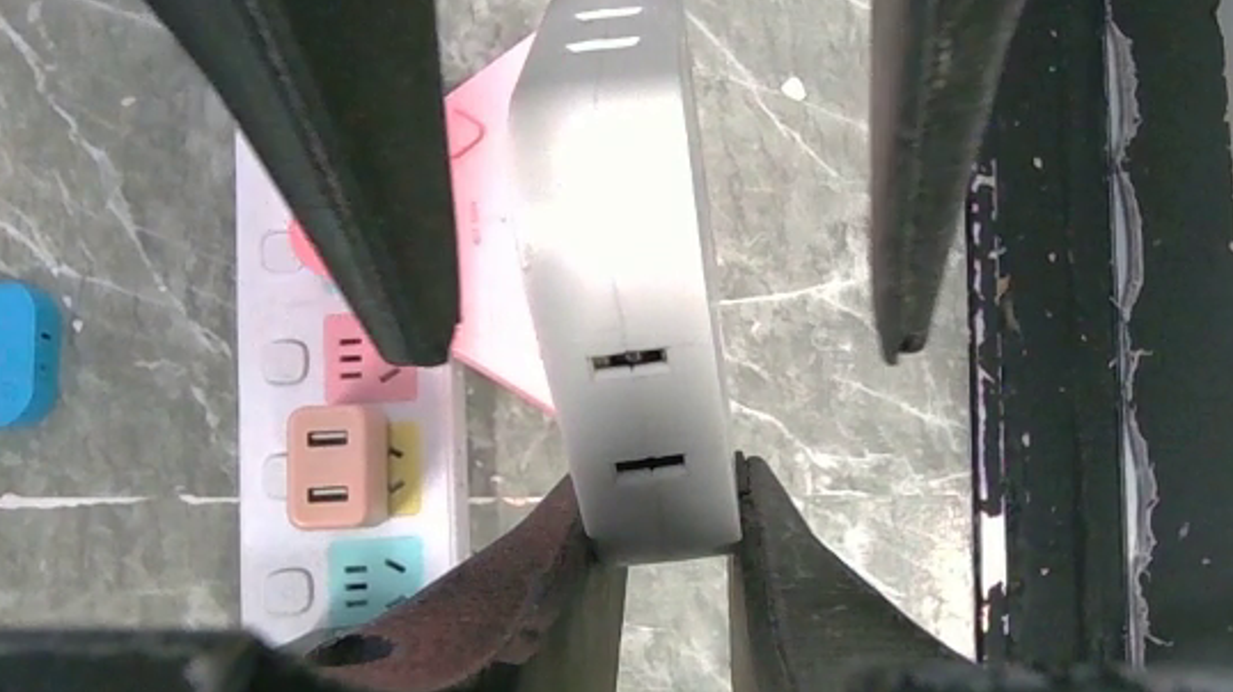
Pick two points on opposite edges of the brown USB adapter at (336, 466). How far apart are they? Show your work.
Actual size ≈ 3.9 cm
Edges: (336, 406), (336, 528)
Size in pixels = 528 - 406 = 122 px
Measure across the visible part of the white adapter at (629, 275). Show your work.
Actual size ≈ 1.8 cm
Edges: (527, 287), (711, 266)
Size in pixels = √((711 - 527)² + (287 - 266)²) = 185 px
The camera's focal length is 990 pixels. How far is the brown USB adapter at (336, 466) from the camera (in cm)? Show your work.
Depth = focal length · actual size / size in pixels = 990 · 3.9 / 122 = 31.6 cm
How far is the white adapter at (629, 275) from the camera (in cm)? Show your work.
Depth = focal length · actual size / size in pixels = 990 · 1.8 / 185 = 9.6 cm
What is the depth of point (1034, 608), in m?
0.404
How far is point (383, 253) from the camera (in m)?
0.101
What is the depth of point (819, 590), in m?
0.092
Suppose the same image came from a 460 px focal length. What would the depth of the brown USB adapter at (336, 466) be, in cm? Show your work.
Depth = focal length · actual size / size in pixels = 460 · 3.9 / 122 = 14.7 cm
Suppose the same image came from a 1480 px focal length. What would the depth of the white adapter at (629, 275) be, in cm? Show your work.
Depth = focal length · actual size / size in pixels = 1480 · 1.8 / 185 = 14.4 cm
